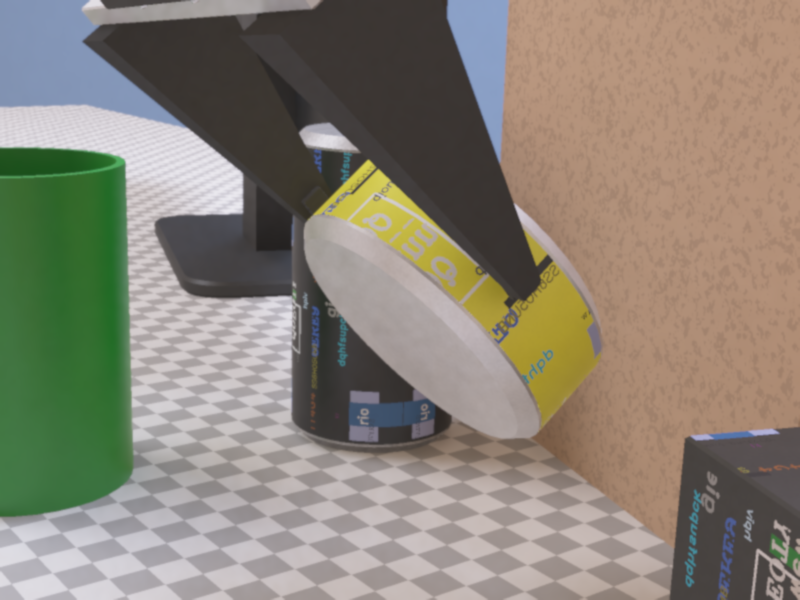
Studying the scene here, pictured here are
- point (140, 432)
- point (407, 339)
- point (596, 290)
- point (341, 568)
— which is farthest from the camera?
point (140, 432)

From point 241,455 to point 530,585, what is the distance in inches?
5.54

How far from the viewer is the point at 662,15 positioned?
0.381m

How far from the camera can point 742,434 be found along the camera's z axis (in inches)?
10.57

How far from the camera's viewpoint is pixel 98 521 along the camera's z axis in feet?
1.309

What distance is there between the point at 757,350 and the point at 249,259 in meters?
0.451

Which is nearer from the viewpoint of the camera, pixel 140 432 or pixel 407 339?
pixel 407 339

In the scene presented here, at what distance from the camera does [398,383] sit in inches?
17.97

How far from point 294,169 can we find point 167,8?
7.9 cm

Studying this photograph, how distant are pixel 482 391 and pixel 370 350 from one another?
5.65 inches

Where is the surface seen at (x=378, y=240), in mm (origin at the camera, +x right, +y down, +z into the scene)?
(-5, -15, 294)

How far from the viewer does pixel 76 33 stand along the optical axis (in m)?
3.670

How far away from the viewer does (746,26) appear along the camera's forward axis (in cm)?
34.1

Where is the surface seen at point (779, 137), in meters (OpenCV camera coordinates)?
(0.105, -0.045, 0.330)

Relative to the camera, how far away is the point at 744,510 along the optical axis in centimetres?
24.5

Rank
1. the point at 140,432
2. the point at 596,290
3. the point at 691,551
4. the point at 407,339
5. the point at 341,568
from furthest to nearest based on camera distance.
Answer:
the point at 140,432, the point at 596,290, the point at 341,568, the point at 407,339, the point at 691,551

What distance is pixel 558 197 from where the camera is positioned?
1.488 ft

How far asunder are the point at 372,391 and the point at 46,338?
0.411 ft

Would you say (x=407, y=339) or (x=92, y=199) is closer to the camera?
(x=407, y=339)

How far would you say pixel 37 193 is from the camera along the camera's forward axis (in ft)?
1.239

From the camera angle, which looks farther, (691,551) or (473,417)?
(473,417)

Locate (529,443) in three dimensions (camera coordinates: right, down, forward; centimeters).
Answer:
(5.2, 5.8, 48.1)

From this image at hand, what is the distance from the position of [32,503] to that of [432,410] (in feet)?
0.504
